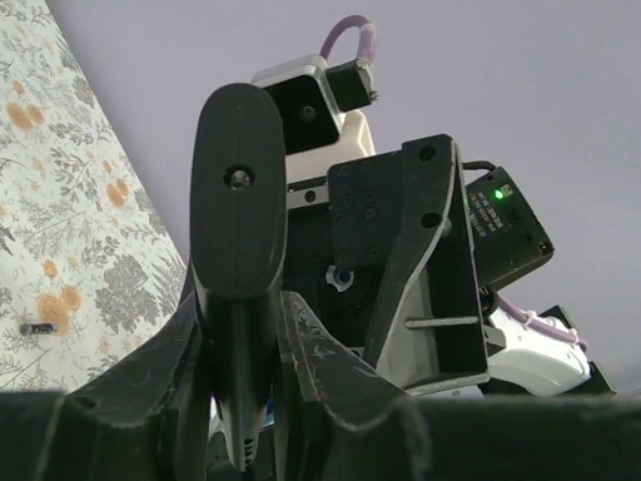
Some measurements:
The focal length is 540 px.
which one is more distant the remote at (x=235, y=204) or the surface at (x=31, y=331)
The surface at (x=31, y=331) is further away.
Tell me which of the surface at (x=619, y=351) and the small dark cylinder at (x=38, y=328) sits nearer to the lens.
The small dark cylinder at (x=38, y=328) is the nearer one.
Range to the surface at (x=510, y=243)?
About 30.0 centimeters from the camera.
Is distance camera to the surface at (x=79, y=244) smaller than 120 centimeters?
Yes.
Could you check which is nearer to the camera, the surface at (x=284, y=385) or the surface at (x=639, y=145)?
The nearer one is the surface at (x=284, y=385).
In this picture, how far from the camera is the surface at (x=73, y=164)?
I'd say 68.9 centimeters.
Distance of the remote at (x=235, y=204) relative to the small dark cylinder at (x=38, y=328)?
Somewhere around 49.4 centimeters.
